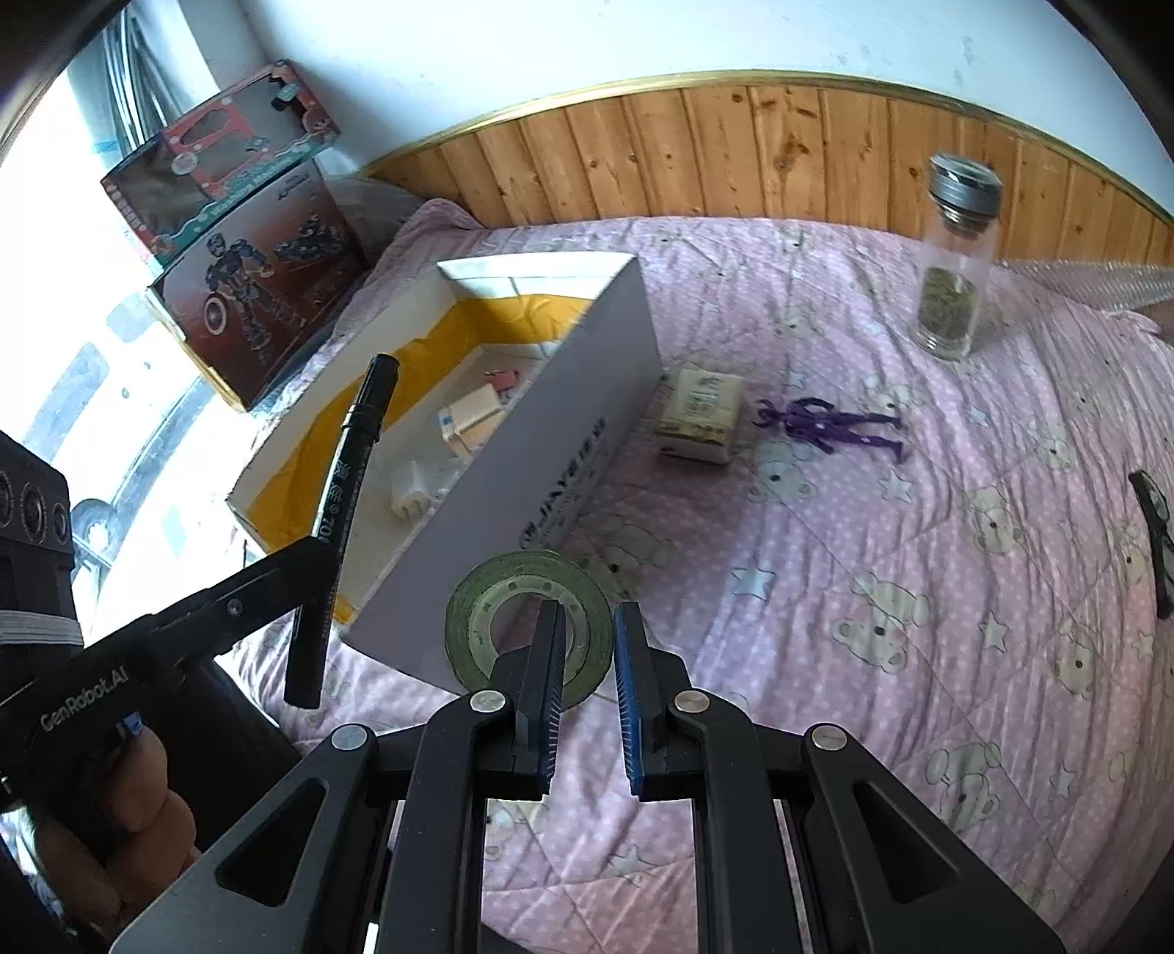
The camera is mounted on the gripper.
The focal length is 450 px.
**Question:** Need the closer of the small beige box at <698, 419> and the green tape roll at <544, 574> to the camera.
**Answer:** green tape roll

